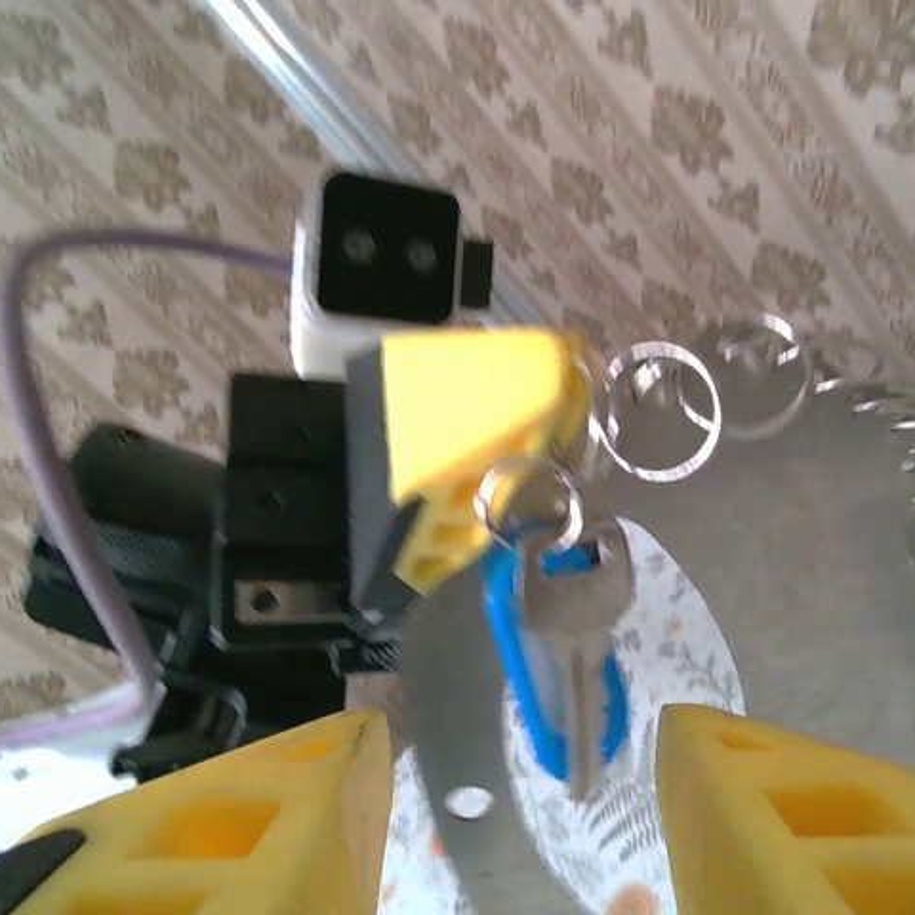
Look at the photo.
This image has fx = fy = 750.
| the metal key from gripper fingertips (centimetres) | 6.7 |
